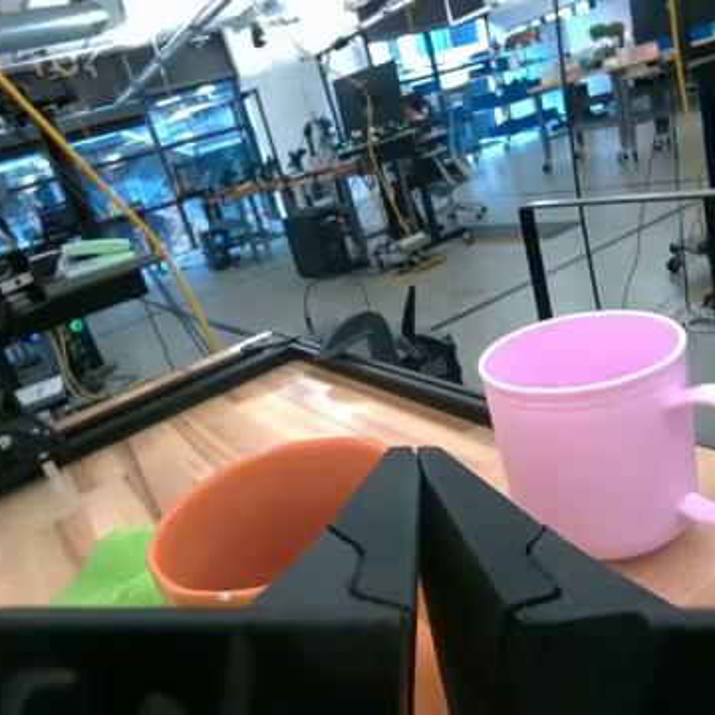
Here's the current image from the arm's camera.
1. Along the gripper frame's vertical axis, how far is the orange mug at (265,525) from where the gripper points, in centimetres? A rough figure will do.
Down 9 cm.
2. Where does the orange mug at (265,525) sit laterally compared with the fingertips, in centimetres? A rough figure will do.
Left 5 cm.
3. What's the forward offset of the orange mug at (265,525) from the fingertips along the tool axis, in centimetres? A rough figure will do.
Approx. 12 cm.
